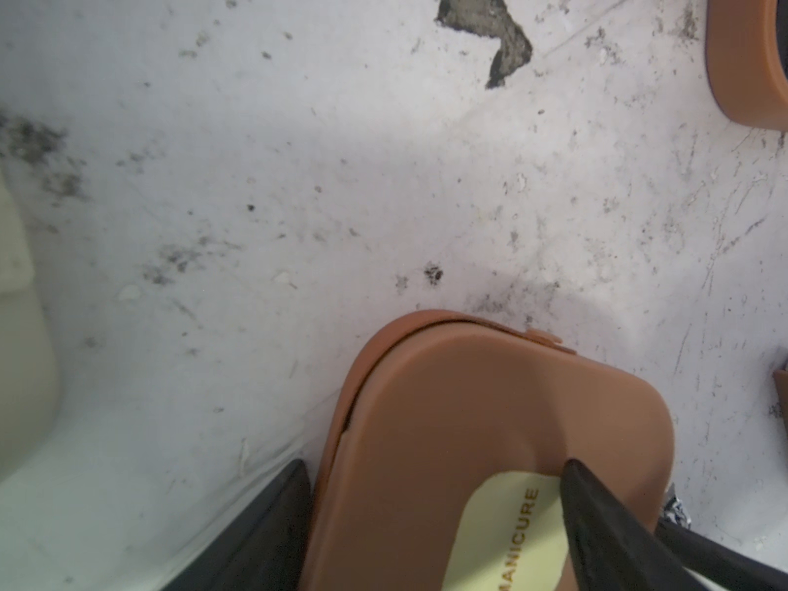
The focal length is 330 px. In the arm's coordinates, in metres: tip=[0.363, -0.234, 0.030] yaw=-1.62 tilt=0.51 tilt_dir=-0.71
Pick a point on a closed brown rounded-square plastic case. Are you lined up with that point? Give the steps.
Closed brown rounded-square plastic case: pixel (485, 434)
Where the gripper would land: (439, 479)
Offset right in the image ≈ 0.009 m
Offset up in the image ≈ 0.017 m
Image right, in the arm's axes = (cos(yaw), sin(yaw)) = (cos(-1.62), sin(-1.62)) = (-0.049, -0.999)
Image up, in the arm's axes = (-sin(yaw), cos(yaw)) = (0.999, -0.049)
Move = offset right · image right + offset up · image up = 0.009 · (-0.049, -0.999) + 0.017 · (0.999, -0.049) = (0.017, -0.010) m
New position = tip + move = (0.363, -0.234) + (0.017, -0.010) = (0.380, -0.244) m
Length of the move = √(0.017² + (-0.010)²) = 0.01972 m
Lined up (within 0.02 m)? 0.01972 < 0.02, so yes
